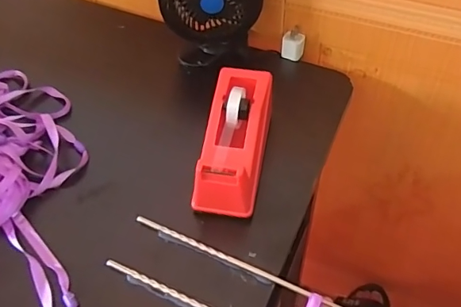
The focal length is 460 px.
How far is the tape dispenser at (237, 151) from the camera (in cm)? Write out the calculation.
Edge pixels: (247, 69), (219, 214)
Real size ≈ 15.5 cm
Size in pixels = sqrt((247 - 219)^2 + (214 - 69)^2) = 148 px
Distance from the camera = focal length * real size / size in pixels = 460 * 15.5 / 148 = 48.2 cm
